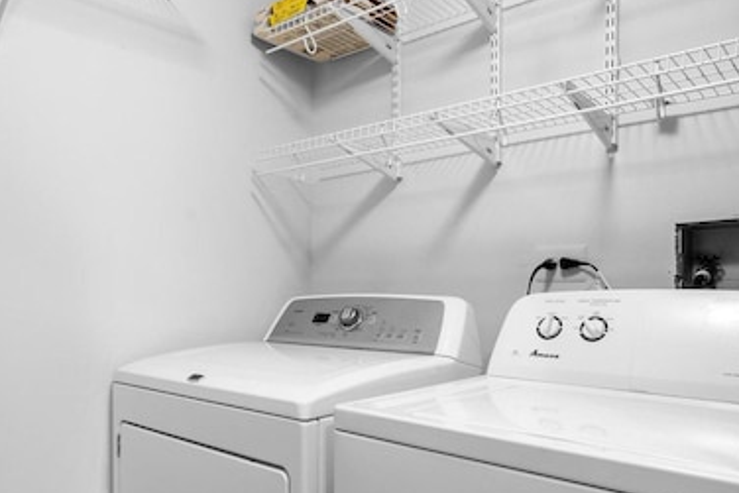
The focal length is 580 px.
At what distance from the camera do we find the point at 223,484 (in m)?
1.19

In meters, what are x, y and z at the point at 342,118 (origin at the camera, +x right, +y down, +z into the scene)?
(-0.12, -0.48, 2.28)

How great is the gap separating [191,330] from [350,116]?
3.31ft

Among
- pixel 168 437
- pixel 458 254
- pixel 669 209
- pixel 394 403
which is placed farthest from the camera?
pixel 458 254

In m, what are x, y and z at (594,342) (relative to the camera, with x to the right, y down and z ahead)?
(0.48, 0.21, 1.35)

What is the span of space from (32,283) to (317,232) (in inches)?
45.1

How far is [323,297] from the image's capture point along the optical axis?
194 centimetres

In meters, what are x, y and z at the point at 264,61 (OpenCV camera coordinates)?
(-0.40, -0.68, 2.18)

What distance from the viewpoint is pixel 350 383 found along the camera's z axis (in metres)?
1.19

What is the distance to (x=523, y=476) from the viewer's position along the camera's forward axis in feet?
2.74

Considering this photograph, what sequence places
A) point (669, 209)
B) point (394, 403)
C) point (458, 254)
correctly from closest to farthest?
point (394, 403), point (669, 209), point (458, 254)

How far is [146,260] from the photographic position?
5.58ft

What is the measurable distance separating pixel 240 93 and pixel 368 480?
150 cm

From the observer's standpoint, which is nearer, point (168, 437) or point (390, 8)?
point (168, 437)

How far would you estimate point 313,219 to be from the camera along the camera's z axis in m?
2.35

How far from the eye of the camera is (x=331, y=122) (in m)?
2.31

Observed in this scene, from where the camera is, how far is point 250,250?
206cm

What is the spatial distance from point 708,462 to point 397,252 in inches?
54.1

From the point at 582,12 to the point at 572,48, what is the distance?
0.09 meters

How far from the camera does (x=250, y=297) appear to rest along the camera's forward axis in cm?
204

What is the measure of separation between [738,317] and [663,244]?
40cm

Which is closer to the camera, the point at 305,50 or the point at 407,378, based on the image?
the point at 407,378

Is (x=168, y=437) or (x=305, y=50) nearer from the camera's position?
(x=168, y=437)
